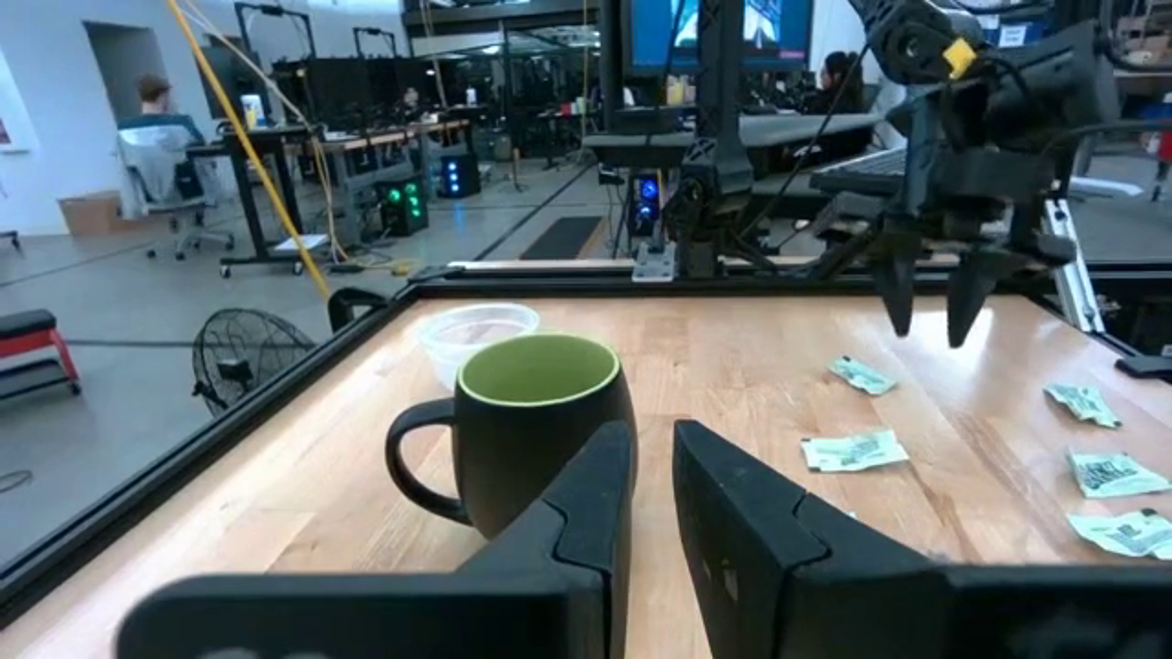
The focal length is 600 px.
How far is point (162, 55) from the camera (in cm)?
506.9
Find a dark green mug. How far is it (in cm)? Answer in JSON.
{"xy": [539, 431], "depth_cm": 27.4}
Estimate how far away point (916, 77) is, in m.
0.460
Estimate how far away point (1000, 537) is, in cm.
31.7
